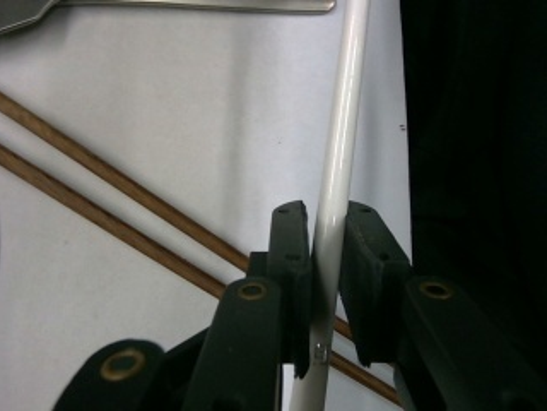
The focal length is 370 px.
Find the distance between the spot at [329, 84] and the camera.
16.3 cm
What is the distance between the camera and the spot at [305, 122]?
16.1 cm
Can you tell how far the spot at [322, 83] is from the camera?
16.3 cm
How far does the camera sit from the spot at [195, 220]?
15.5 cm
Is the camera more than 20 cm away from the spot at [407, 293]? Yes or no?
No
Looking at this photo, what's the depth of the spot at [404, 266]?
7.5 cm
Calculate the distance from the spot at [12, 312] to the spot at [404, 266].
15.3 cm
What's the depth of the spot at [12, 312] in this frame?
15.1 cm
